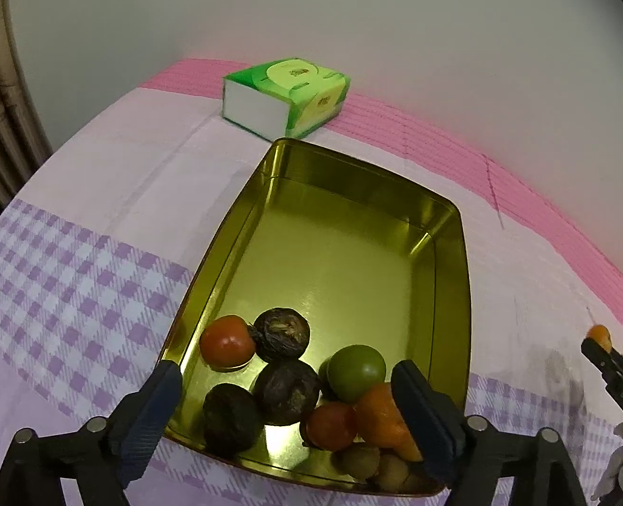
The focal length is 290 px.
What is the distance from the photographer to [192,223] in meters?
0.225

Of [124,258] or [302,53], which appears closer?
[124,258]

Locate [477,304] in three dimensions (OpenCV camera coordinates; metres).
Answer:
(0.165, 0.046, 0.252)

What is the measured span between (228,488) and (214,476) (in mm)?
12

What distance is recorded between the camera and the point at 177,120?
0.306m

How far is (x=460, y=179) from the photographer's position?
366mm

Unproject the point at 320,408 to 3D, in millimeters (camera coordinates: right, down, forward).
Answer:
(6, 90, 152)

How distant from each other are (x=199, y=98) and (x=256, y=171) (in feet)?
0.771

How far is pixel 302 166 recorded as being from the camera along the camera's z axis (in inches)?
10.20

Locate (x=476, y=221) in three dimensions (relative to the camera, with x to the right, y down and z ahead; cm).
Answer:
(20.7, -4.3, 32.3)

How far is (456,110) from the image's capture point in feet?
1.313

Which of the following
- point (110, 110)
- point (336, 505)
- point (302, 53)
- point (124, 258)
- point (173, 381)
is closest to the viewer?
point (173, 381)

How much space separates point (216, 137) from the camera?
296 millimetres

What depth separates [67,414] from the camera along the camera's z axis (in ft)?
0.399

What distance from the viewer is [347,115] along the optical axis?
0.390 meters

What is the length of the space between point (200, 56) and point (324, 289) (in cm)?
49.9

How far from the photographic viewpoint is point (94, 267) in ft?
0.603

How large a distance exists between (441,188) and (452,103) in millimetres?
188

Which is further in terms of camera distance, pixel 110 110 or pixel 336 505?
pixel 110 110

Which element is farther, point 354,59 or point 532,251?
point 354,59

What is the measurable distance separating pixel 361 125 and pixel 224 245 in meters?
0.289

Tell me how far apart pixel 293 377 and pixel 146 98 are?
41.1 cm

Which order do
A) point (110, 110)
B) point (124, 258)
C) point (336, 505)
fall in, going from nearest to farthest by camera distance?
point (336, 505)
point (124, 258)
point (110, 110)
